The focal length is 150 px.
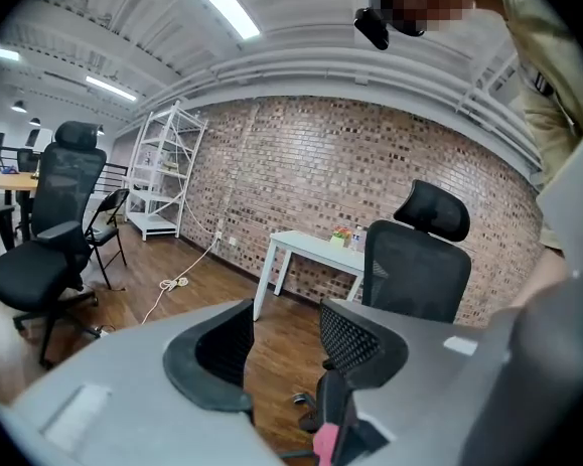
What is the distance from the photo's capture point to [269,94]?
153.3 cm

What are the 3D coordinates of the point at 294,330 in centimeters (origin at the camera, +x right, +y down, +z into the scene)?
(3.0, 81.5, 115.1)

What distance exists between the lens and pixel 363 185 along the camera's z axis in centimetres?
133.9

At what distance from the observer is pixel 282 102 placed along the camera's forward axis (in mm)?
1505

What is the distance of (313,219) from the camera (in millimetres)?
1501

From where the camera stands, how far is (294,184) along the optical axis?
1.53 m

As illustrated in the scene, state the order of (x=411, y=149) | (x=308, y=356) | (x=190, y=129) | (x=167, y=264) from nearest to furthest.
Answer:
(x=308, y=356) → (x=411, y=149) → (x=167, y=264) → (x=190, y=129)

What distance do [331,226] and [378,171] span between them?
0.70 m

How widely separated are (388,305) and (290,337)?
0.93 meters

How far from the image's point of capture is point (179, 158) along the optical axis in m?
2.02

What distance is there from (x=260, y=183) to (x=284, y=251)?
801mm

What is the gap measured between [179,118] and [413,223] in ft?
9.01

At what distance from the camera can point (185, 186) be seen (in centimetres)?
195.4

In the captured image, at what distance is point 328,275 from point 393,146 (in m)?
1.45

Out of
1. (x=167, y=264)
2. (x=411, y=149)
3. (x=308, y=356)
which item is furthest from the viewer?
(x=167, y=264)

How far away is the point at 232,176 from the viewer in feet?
5.75

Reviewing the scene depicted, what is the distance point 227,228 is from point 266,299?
975mm

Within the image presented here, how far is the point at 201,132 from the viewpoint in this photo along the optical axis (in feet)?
6.00

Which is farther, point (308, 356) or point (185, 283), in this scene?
point (185, 283)

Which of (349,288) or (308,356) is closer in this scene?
(308,356)

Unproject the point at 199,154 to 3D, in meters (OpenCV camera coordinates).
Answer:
(-1.379, -1.182, 1.909)

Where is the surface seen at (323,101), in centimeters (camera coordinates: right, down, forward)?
(38.0, -149.1, 136.9)

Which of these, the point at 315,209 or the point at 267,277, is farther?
the point at 315,209
